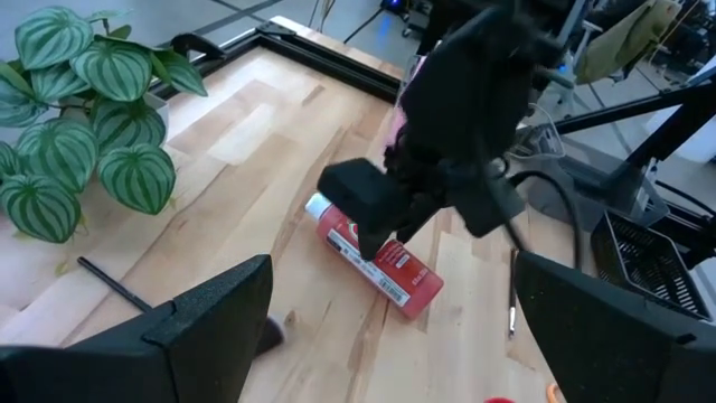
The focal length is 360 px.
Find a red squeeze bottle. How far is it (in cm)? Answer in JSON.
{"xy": [398, 274], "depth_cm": 34.5}
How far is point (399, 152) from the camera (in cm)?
29.1
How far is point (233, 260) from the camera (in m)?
0.346
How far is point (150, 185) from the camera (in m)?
0.299
